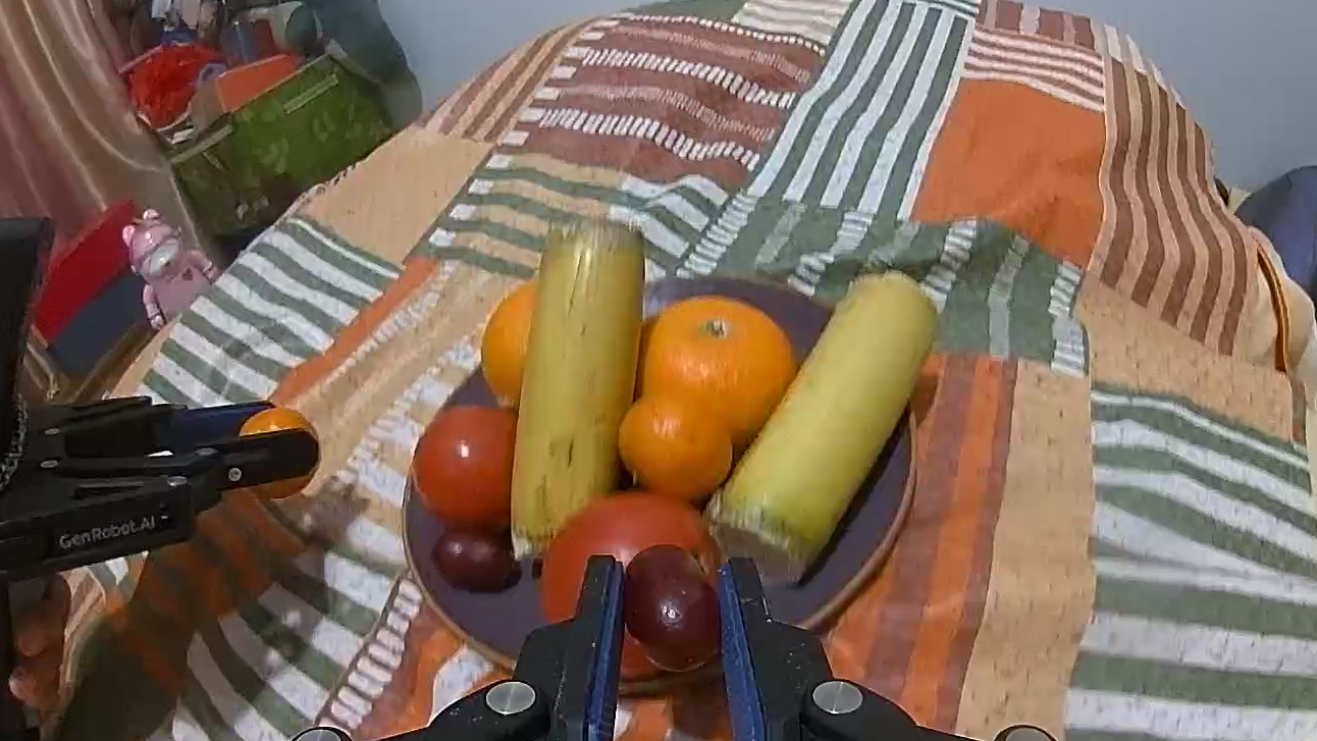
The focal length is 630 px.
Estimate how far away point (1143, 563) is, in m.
0.156
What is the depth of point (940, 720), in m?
0.152
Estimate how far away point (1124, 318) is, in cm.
27.6
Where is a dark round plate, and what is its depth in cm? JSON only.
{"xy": [491, 622], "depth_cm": 19.3}
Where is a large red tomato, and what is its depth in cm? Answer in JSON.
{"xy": [622, 525], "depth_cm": 15.8}
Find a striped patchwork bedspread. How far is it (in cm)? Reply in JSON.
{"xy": [1143, 558], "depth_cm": 15.9}
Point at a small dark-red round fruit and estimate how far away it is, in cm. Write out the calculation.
Pixel: (673, 617)
Edges: (672, 545), (672, 670)
Span in pixels = 670 − 545 = 125 px
Real span ≈ 2.6 cm
Distance = focal length × real span / span in pixels = 630 × 2.6 / 125 = 13.1 cm
